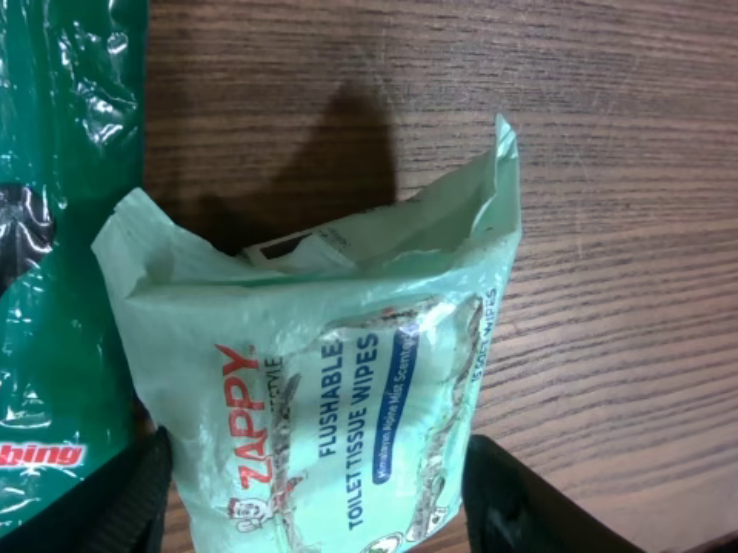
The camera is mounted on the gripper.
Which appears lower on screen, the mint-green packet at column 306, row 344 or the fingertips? the fingertips
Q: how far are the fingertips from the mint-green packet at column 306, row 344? roughly 0.029 metres
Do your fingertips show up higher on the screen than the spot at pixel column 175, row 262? no
